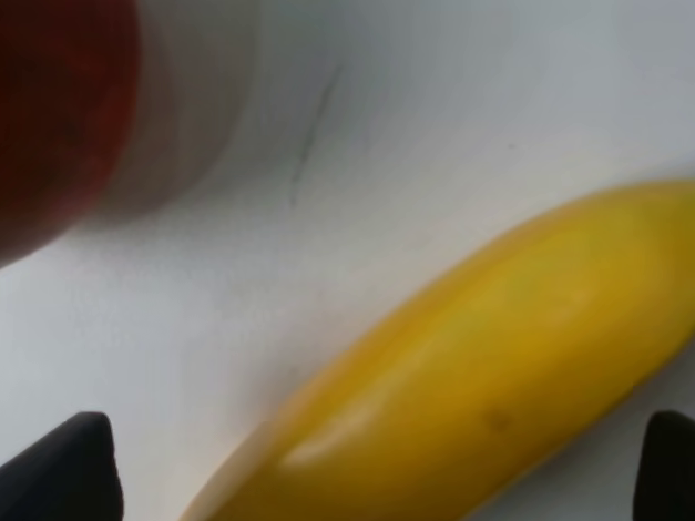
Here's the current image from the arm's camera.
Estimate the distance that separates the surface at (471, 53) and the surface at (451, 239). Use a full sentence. The distance from the surface at (471, 53) to the surface at (451, 239) is 3.8 centimeters.
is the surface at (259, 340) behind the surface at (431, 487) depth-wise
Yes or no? Yes.
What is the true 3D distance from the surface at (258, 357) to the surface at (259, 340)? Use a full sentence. The real-world distance between the surface at (258, 357) and the surface at (259, 340) is approximately 0.4 centimeters.
